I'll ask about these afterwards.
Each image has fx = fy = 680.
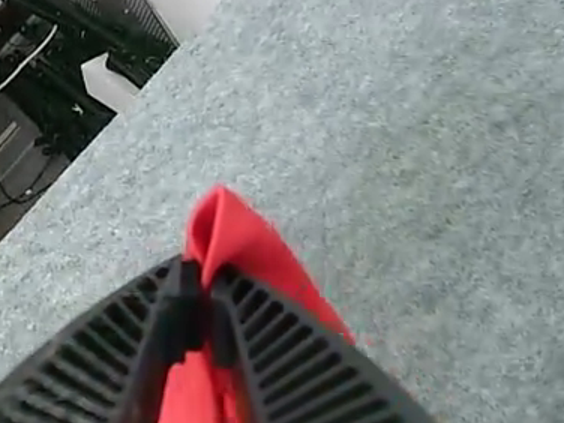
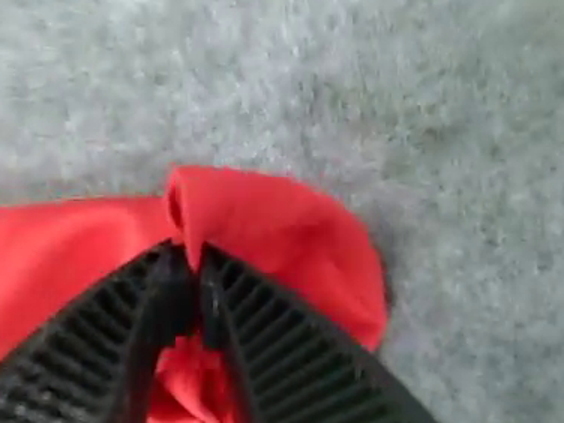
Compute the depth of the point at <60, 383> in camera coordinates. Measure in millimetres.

93 mm

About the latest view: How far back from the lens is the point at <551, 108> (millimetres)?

166 mm

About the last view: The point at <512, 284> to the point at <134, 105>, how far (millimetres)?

104 mm

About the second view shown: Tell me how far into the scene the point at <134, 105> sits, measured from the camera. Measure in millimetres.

178 mm

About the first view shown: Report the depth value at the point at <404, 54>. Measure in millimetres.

327 mm

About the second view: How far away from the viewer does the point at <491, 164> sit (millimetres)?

167 mm

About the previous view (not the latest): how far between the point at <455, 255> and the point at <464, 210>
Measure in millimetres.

20 mm

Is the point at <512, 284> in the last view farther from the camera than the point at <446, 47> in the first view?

No

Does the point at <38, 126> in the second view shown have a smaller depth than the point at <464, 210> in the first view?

Yes

